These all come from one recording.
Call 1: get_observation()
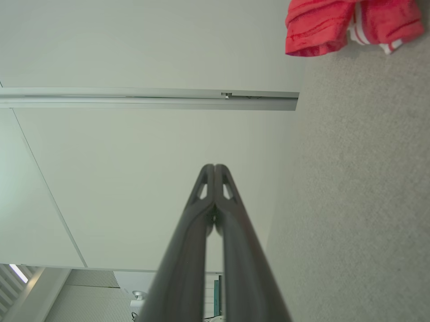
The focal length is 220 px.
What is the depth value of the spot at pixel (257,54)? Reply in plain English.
Maybe 66.5 centimeters.
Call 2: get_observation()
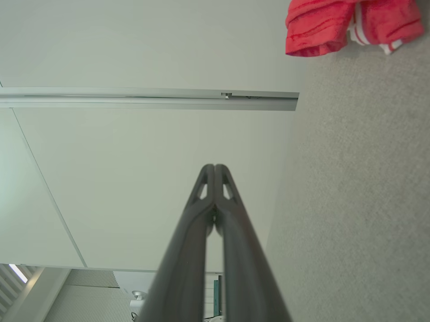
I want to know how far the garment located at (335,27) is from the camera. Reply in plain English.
The garment located at (335,27) sits about 16.2 centimeters away.
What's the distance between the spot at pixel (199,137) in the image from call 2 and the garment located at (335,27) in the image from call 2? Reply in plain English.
About 67.8 centimeters apart.
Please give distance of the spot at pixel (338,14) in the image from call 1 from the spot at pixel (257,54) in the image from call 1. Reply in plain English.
Straight line: 55.1 centimeters.
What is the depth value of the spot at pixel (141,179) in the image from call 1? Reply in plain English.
It's 93.4 centimeters away.
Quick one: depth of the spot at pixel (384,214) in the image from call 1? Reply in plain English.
About 18.0 centimeters from the camera.
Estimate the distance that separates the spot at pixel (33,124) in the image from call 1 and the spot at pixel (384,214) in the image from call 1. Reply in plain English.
approx 104.9 centimeters
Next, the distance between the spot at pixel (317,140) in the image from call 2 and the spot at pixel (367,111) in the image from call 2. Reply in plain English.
Roughly 10.9 centimeters.
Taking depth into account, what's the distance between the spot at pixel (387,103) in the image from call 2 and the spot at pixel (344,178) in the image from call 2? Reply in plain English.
About 9.0 centimeters, straight-line.
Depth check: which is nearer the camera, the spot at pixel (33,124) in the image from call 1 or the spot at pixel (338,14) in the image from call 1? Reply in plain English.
The nearer one is the spot at pixel (338,14) in the image from call 1.
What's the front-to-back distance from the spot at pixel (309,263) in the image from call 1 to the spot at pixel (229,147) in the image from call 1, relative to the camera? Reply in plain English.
The spot at pixel (229,147) in the image from call 1 is farther by 52.2 centimeters.
